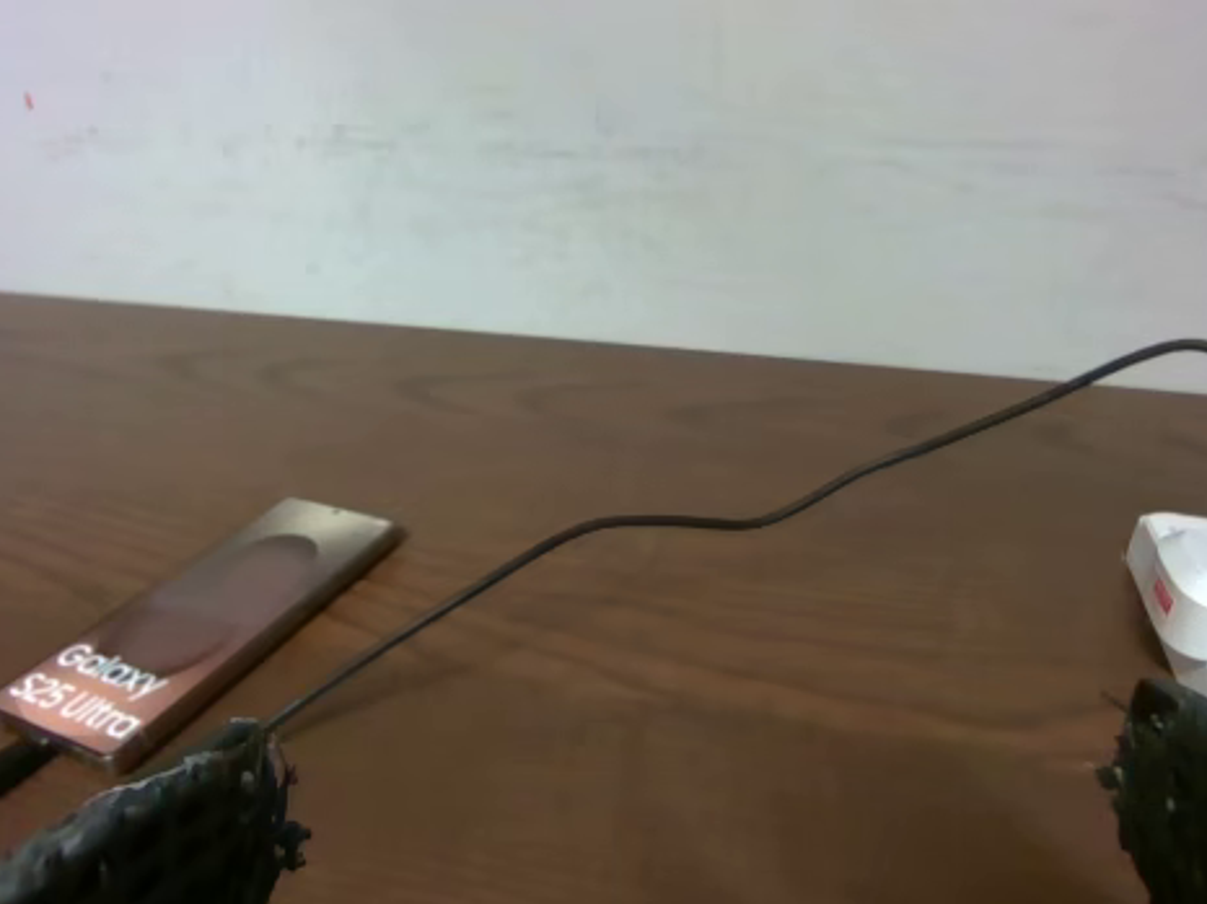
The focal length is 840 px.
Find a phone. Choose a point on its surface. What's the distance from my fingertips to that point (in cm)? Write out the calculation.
Where the fingertips would meet: at (668, 771), depth ≈ 9.5 cm
Phone: at (117, 690), depth ≈ 32.1 cm
Forward = object depth - fingertip depth = 32.1 - 9.5 = 22.6 cm
Right of the fingertips ≈ -21.3 cm
Down from the fingertips ≈ 5.3 cm
Distance = √(forward² + right² + down²) = √(22.6² + (-21.3)² + 5.3²) = 31.5 cm
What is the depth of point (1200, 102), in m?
0.470
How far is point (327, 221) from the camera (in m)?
0.642
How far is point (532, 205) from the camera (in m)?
0.597
